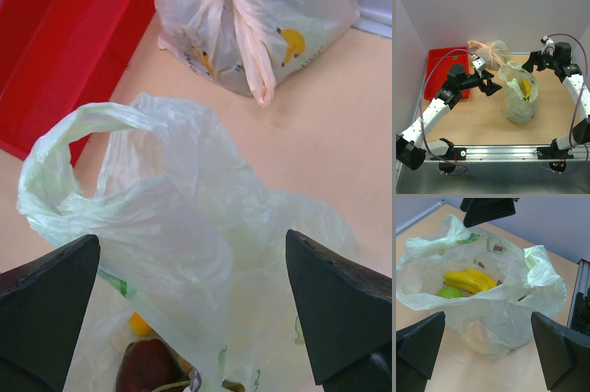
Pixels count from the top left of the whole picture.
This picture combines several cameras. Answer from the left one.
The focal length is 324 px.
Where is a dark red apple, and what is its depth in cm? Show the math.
Location: (148, 367)
Edge pixels: (121, 365), (177, 365)
Apparent size = 177 - 121 = 56 px
True size: about 6.3 cm
Depth = focal length * true size / apparent size = 324 * 6.3 / 56 = 36.5 cm
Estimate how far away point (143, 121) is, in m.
0.20
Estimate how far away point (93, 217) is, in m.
0.16
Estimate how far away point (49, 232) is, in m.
0.16
